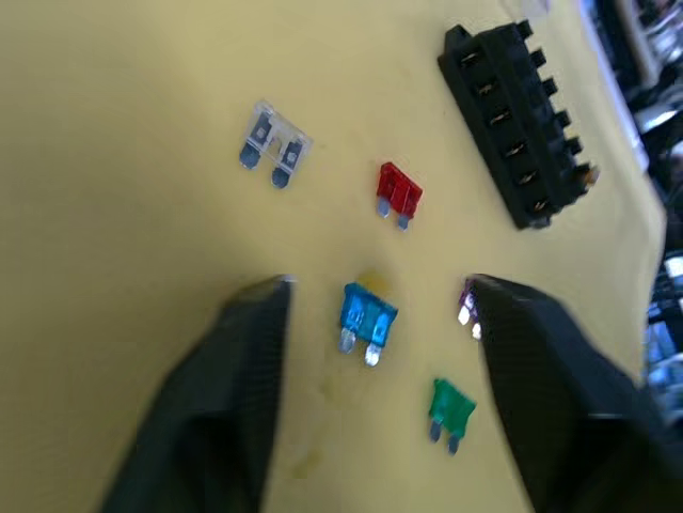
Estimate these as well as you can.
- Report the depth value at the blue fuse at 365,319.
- 111mm
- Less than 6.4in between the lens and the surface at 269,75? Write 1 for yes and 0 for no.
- 1
